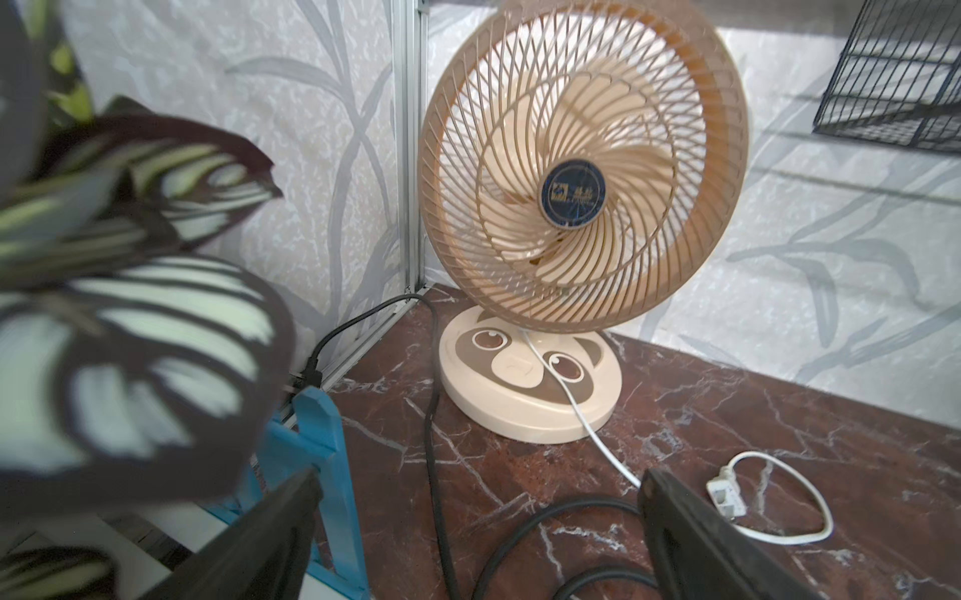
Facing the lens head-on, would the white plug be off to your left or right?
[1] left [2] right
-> 1
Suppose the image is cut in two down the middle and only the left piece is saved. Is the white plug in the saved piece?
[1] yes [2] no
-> 2
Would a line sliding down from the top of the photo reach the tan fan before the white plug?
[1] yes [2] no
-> 1
